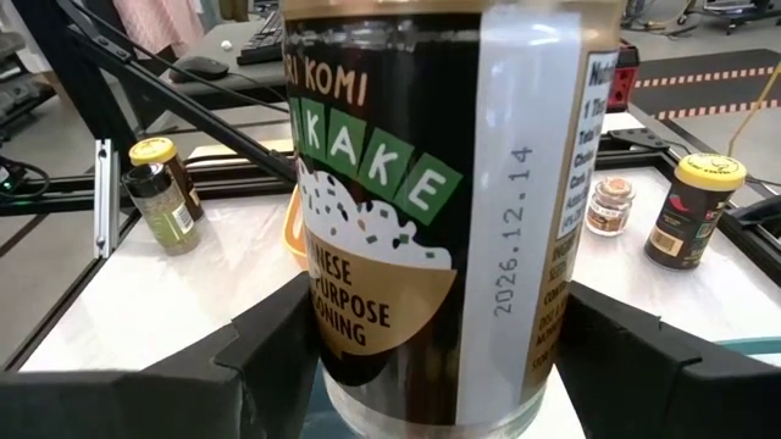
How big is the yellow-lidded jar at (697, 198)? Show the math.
Physical size ≈ 11.3 cm
Edge pixels: (665, 264), (720, 155)
Size in the image = √((720 - 665)² + (264 - 155)²) = 122 px
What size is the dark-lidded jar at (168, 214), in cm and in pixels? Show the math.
Physical size ≈ 11.0 cm
Edge pixels: (139, 166), (189, 250)
Size in the image = √((189 - 139)² + (250 - 166)²) = 98 px
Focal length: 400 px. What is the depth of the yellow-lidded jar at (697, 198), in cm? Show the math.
Distance = focal length · physical size / size in the image = 400 · 11.3 / 122 = 37.0 cm
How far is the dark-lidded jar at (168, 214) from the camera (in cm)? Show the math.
Distance = focal length · physical size / size in the image = 400 · 11.0 / 98 = 44.9 cm
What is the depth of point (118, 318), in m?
0.407
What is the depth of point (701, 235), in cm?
37.0
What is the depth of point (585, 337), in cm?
8.5
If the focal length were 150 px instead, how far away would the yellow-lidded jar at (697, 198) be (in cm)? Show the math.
Distance = focal length · physical size / size in the image = 150 · 11.3 / 122 = 13.9 cm
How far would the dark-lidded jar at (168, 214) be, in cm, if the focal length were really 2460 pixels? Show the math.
Distance = focal length · physical size / size in the image = 2460 · 11.0 / 98 = 276.1 cm
